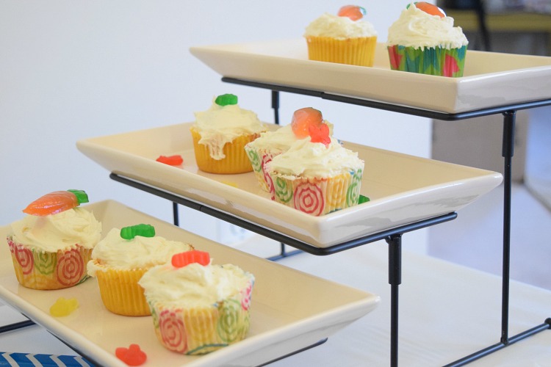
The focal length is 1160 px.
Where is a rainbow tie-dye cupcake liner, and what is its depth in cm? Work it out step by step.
Position in the image: (428, 60)
Edges: (389, 57), (464, 63)
Apparent size = sqrt((464 - 389)**2 + (63 - 57)**2) = 75 px
True size ~ 5.8 cm
Distance = focal length * true size / apparent size = 1160 * 5.8 / 75 = 89.7 cm
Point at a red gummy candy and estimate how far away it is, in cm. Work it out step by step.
Position in the image: (190, 258)
Edges: (172, 260), (209, 256)
Apparent size = sqrt((209 - 172)**2 + (260 - 256)**2) = 37 px
True size ~ 2.4 cm
Distance = focal length * true size / apparent size = 1160 * 2.4 / 37 = 75.2 cm
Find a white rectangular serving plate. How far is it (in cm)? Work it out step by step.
Position in the image: (253, 205)
Edges: (79, 149), (494, 187)
Apparent size = sqrt((494 - 79)**2 + (187 - 149)**2) = 417 px
True size ~ 29.9 cm
Distance = focal length * true size / apparent size = 1160 * 29.9 / 417 = 83.2 cm
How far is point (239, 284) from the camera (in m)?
0.742
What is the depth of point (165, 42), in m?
1.191
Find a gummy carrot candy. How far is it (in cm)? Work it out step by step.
Position in the image: (56, 202)
Edges: (23, 211), (87, 195)
Apparent size = sqrt((87 - 23)**2 + (211 - 195)**2) = 66 px
True size ~ 4.9 cm
Distance = focal length * true size / apparent size = 1160 * 4.9 / 66 = 86.1 cm
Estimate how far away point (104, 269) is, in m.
0.800
